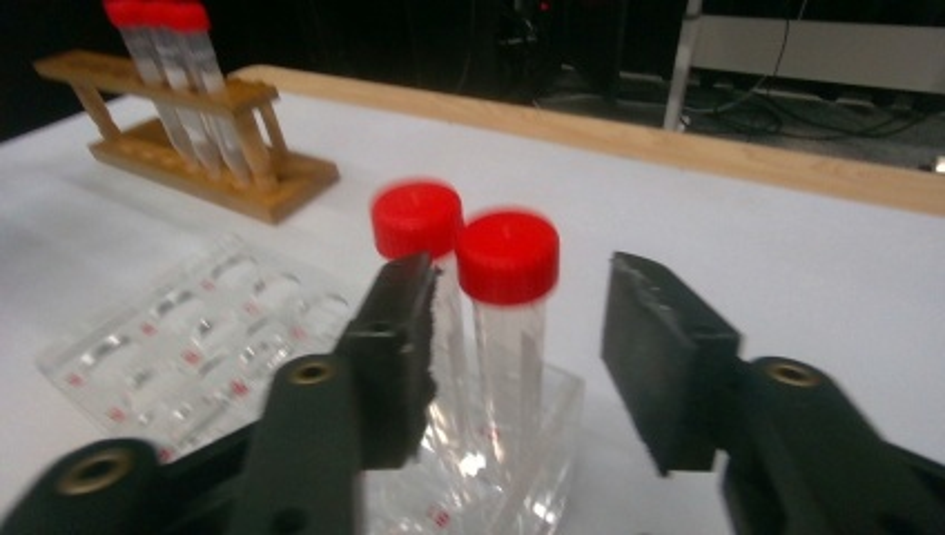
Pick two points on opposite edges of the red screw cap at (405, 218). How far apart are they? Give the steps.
Real span ~ 1.9 cm
Edge pixels: (373, 218), (462, 218)
Apparent span = 462 - 373 = 89 px
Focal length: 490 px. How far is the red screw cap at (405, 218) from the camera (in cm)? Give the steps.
Distance from the camera = focal length * real span / apparent span = 490 * 1.9 / 89 = 10.5 cm
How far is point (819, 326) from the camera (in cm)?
22.9
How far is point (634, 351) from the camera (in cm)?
8.6
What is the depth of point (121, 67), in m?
0.355
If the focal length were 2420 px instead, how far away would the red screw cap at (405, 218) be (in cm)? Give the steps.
Distance from the camera = focal length * real span / apparent span = 2420 * 1.9 / 89 = 51.7 cm
